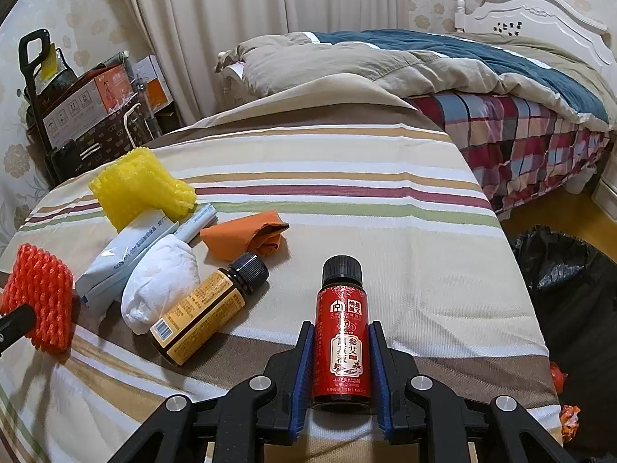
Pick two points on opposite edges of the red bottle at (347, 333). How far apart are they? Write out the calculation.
True size ≈ 2.1 cm
Opposite edges: (315, 332), (367, 334)
Size in pixels = sqrt((367 - 315)^2 + (334 - 332)^2) = 52 px
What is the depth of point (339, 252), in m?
0.160
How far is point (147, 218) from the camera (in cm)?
16.3
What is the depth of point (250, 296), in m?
0.144
